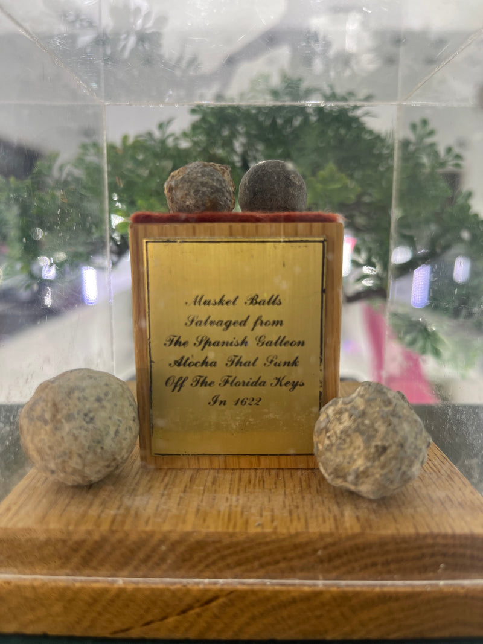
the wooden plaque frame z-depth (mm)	125
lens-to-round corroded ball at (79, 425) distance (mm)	112
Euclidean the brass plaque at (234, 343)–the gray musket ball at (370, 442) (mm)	34
